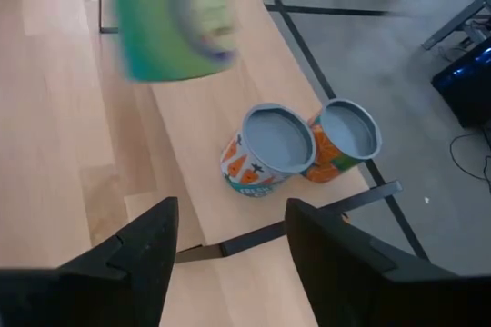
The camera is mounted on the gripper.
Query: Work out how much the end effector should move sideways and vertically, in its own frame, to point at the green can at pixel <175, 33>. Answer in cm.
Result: Left 2.4 cm, up 6.4 cm.
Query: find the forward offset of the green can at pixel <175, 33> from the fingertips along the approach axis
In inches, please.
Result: 2.1 in.
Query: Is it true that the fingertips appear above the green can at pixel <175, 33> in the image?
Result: No.
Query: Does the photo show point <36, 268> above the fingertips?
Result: No.
